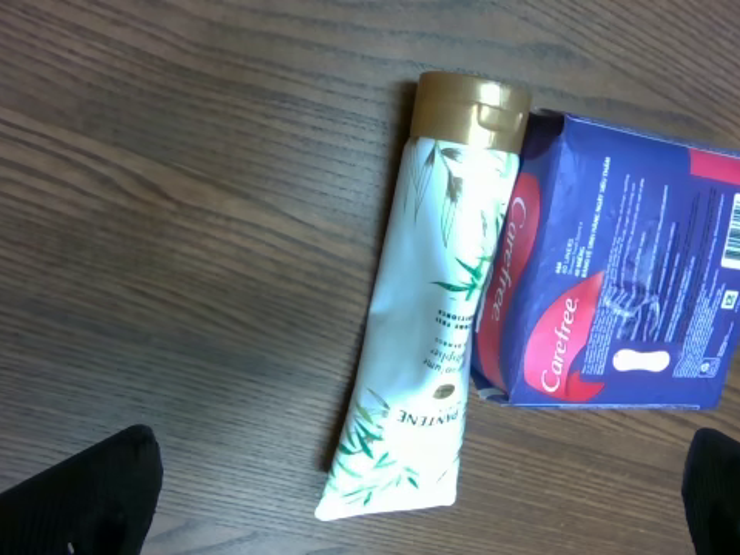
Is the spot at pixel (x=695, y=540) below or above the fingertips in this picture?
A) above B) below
B
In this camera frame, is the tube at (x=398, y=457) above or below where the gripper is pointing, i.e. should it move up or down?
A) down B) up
A
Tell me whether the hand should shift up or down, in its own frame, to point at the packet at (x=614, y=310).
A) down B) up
A
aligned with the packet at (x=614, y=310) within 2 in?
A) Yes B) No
B
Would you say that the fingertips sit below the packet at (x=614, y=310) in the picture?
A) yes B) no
A
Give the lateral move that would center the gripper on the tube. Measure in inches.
left 0.3 in
